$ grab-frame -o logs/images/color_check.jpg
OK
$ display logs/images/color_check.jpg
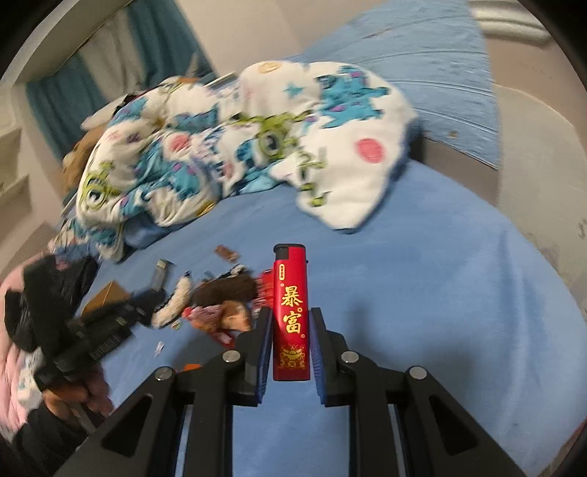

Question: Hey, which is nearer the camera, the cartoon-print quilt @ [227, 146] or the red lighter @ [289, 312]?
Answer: red lighter

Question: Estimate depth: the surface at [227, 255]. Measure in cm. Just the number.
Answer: 42.5

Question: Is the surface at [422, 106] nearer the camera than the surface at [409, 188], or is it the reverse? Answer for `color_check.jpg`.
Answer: surface at [409, 188]

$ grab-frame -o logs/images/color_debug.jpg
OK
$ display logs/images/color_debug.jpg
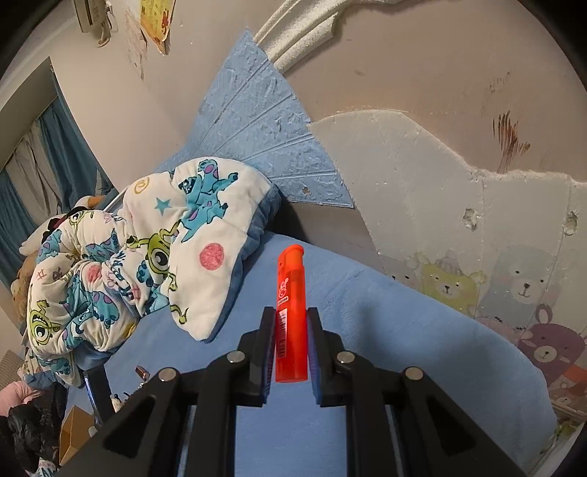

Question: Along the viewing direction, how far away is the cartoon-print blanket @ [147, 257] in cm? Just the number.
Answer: 61.6

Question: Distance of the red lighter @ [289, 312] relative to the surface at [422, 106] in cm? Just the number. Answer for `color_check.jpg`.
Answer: 60.0

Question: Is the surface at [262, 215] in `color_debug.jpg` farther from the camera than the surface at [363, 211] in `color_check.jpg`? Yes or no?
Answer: Yes.

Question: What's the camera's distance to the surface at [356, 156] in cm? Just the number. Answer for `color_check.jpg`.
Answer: 33.4

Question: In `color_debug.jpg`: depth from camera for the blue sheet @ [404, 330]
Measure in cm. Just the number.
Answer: 19.1

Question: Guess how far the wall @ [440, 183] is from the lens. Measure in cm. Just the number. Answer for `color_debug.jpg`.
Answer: 22.4

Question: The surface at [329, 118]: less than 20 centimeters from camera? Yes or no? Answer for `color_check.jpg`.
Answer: No.

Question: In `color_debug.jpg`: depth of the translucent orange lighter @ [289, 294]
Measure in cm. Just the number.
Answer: 12.2

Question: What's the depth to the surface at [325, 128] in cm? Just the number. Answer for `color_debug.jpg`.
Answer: 29.7

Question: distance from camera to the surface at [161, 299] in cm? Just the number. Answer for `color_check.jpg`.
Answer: 21.6

